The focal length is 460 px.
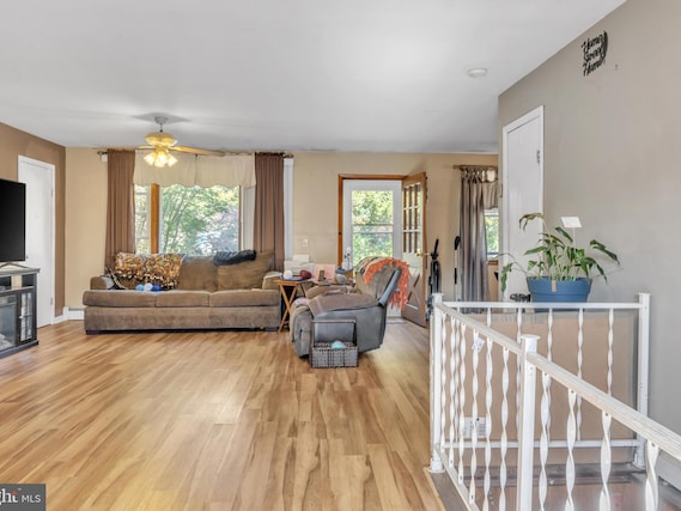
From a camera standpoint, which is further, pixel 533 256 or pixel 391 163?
pixel 391 163

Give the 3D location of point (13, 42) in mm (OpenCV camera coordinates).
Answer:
(-2184, -1424, 3106)

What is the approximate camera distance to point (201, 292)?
572 cm

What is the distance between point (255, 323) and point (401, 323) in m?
2.04

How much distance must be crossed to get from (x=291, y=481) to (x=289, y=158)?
16.9 feet

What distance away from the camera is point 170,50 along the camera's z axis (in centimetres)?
323

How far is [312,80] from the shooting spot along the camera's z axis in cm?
379

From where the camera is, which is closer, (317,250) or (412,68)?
(412,68)

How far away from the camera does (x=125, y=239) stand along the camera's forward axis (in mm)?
6418

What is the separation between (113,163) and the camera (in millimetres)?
6440

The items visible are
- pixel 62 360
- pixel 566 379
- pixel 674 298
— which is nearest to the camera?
pixel 566 379

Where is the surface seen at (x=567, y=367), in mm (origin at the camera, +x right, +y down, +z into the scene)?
(1150, 569, 2317)

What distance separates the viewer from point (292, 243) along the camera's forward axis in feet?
22.1

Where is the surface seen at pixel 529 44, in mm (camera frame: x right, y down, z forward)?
(1258, -1402, 3052)

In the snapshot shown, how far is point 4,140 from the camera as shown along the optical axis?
5240 mm

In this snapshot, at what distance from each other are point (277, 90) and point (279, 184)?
2.61 meters

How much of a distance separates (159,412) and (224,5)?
2.52 meters

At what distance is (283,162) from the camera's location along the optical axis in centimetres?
663

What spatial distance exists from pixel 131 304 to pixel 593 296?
490cm

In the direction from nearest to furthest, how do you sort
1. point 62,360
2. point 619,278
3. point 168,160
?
point 619,278, point 62,360, point 168,160

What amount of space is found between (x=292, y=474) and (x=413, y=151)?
531cm

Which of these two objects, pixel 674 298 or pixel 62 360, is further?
pixel 62 360

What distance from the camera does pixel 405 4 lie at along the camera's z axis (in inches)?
101
